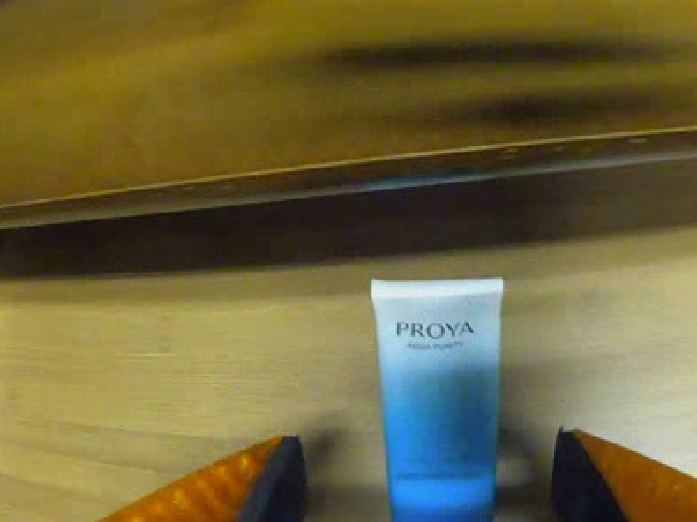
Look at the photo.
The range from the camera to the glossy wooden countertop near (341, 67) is 12 cm.
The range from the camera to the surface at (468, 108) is 11 cm.
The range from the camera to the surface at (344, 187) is 12 cm.
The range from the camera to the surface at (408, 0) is 13 cm.
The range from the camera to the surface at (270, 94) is 12 cm.
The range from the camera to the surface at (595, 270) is 20 cm.
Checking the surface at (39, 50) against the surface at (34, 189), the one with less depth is the surface at (34, 189).
